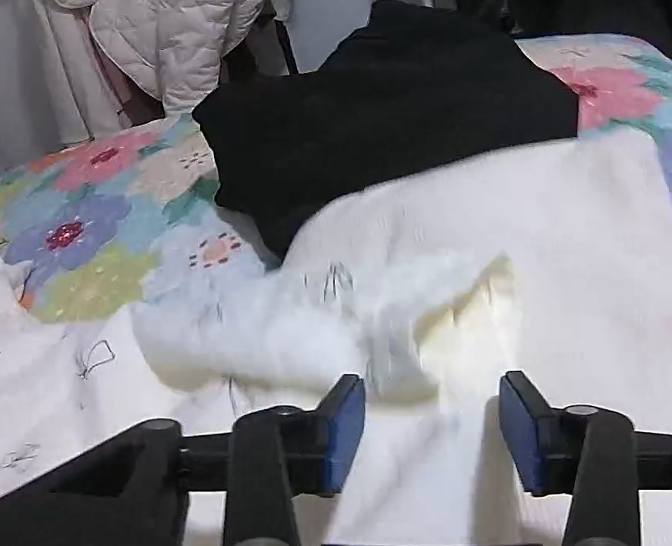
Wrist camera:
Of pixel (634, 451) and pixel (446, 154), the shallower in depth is pixel (634, 451).
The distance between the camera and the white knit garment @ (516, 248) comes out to 20.2 cm.
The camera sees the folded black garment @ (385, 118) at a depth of 34.2 cm.
